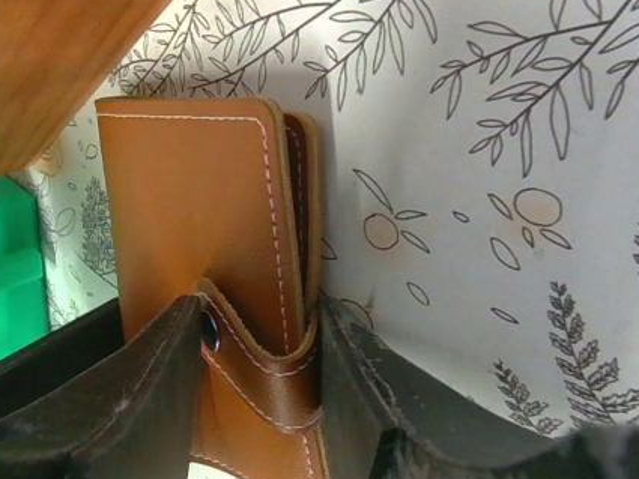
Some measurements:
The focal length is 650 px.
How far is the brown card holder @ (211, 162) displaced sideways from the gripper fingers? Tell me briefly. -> 1.0 cm to the left, more or less.
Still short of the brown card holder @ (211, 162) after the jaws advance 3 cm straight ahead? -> No.
